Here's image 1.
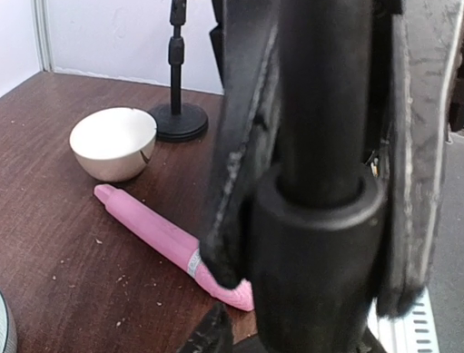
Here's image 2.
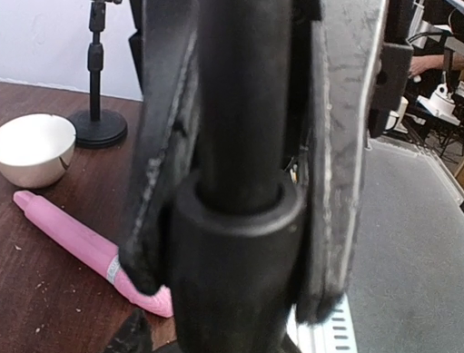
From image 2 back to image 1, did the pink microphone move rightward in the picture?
yes
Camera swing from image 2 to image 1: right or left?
left
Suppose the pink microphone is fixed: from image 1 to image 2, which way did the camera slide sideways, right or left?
right
